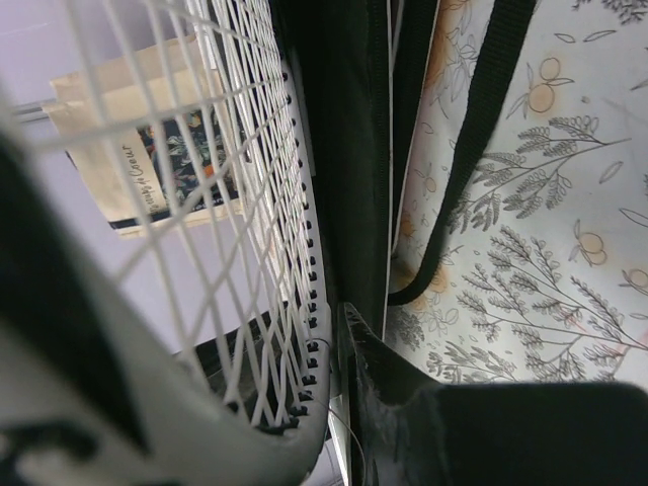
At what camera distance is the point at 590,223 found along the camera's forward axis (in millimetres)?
151

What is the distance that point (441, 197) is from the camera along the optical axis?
23.1cm

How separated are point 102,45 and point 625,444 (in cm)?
78.6

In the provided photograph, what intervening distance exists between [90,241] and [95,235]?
0.64 inches

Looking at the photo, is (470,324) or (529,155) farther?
(470,324)

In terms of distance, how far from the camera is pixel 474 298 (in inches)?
9.33

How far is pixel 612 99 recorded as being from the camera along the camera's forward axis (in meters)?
0.129

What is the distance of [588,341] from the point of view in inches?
6.75

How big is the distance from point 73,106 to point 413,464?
694 mm

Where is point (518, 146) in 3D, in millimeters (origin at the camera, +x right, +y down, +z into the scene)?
(82, -43, 169)

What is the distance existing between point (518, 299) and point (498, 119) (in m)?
0.090

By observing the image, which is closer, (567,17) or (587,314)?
(567,17)

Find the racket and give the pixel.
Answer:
(234, 203)

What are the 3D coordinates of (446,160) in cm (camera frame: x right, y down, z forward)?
(6.4, -4.7, 21.6)

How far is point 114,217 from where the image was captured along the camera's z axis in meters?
0.707

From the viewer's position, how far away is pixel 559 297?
0.583 ft

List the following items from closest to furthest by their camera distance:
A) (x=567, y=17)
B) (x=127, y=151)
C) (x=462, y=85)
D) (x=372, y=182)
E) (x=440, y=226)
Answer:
(x=567, y=17)
(x=462, y=85)
(x=372, y=182)
(x=440, y=226)
(x=127, y=151)

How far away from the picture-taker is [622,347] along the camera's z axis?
157mm
